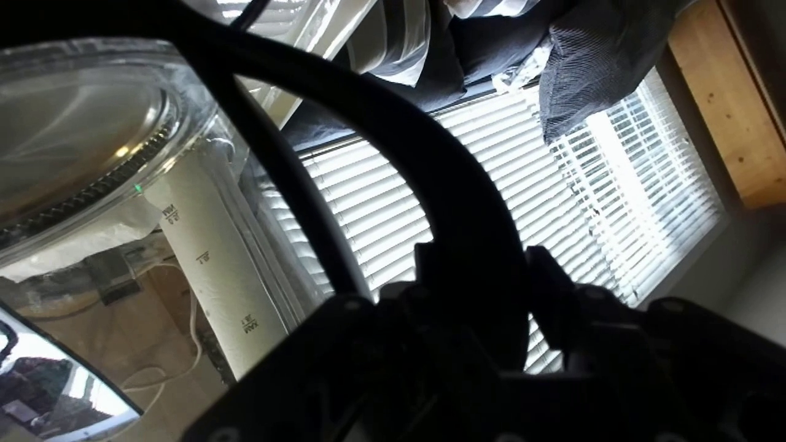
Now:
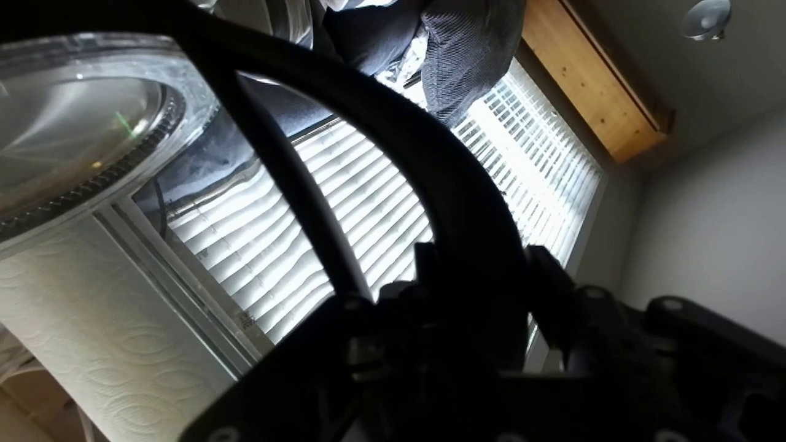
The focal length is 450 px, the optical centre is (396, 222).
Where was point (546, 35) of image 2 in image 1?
[700, 56]
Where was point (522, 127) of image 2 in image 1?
[644, 147]
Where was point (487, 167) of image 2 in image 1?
[591, 180]
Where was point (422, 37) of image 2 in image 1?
[546, 47]
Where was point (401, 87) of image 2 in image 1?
[516, 89]
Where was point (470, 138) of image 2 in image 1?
[580, 148]
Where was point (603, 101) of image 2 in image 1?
[748, 139]
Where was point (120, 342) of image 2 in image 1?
[223, 268]
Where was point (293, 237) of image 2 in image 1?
[380, 208]
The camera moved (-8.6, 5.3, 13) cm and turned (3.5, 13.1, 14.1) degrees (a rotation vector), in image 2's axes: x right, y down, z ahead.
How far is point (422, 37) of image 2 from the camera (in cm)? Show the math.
Match in image 1: (546, 47)
Lens distortion: small
Without the rotation = (546, 47) rotated by (-3.5, -13.1, -14.1) degrees = (397, 67)
Shift in y = 67 − 37 = 30 px
Pixels from centre = 67 − 222 = -155 px
Depth = (focal length × move down − pixels from centre × move ahead) / shift = (450 × 5.3 − (-155) × 13) / 30 = (2385 − (-2015)) / 30 = 4400 / 30 = 146.7 cm
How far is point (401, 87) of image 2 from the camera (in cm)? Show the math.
Match in image 1: (516, 89)
Lens distortion: small
Without the rotation = (516, 89) rotated by (-3.5, -13.1, -14.1) degrees = (379, 109)
Shift in x = 379 − 401 = -22 px
Pixels from centre = 379 − 396 = -17 px
Depth = (focal length × move right − pixels from centre × move ahead) / shift = (450 × (-8.6) − (-17) × 13) / (-22) = (-3870 − (-221)) / (-22) = -3649 / (-22) = 165.9 cm
